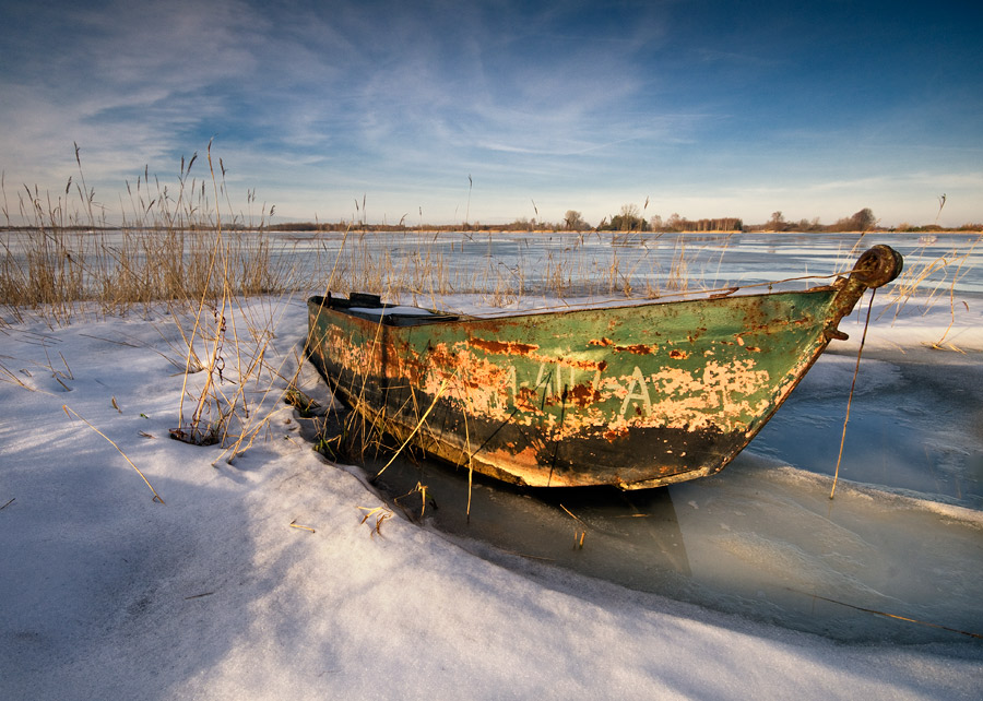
Checking: how far is the wooden boat near (582, 377) from my camera right now? A rough figure will do. Reply in plain English.
Seen from the camera, the wooden boat near (582, 377) lies at a depth of 3.4 m.
